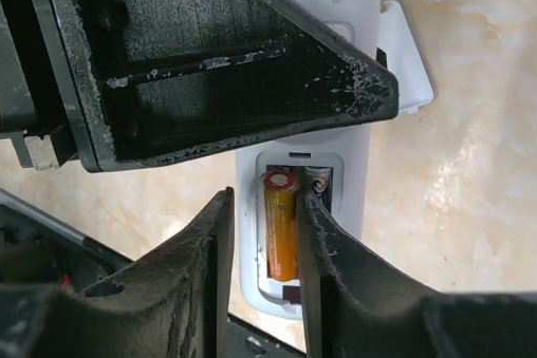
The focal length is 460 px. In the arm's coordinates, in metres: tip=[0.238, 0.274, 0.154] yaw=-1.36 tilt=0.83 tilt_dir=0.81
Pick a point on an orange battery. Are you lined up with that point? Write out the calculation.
Orange battery: at (278, 179)
Spot straight below the gripper: (265, 197)
Offset right in the picture ≈ 0.003 m
Offset up in the picture ≈ 0.006 m
Picture right, in the arm's axes = (cos(yaw), sin(yaw)) = (cos(-1.36), sin(-1.36)) = (0.209, -0.978)
Picture up, in the arm's axes = (-sin(yaw), cos(yaw)) = (0.978, 0.209)
Move = offset right × picture right + offset up × picture up = 0.003 × (0.209, -0.978) + 0.006 × (0.978, 0.209) = (0.006, -0.002) m
Target = tip + move = (0.238, 0.274) + (0.006, -0.002) = (0.244, 0.272) m
Length of the move = √(0.006² + (-0.002)²) = 0.006 m
Lined up (within 0.02 m)? 0.006 < 0.02, so yes
